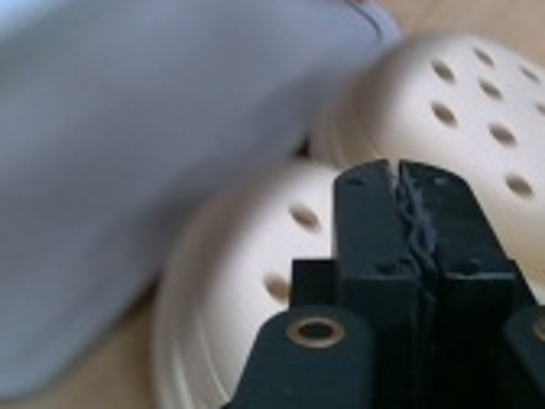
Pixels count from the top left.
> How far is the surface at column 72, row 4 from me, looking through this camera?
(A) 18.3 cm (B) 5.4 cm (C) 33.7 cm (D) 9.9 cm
(D) 9.9 cm
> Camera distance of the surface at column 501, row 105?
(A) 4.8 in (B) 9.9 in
(B) 9.9 in
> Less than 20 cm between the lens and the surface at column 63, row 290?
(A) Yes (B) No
(B) No
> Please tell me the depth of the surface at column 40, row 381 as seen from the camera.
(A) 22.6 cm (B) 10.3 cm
(A) 22.6 cm
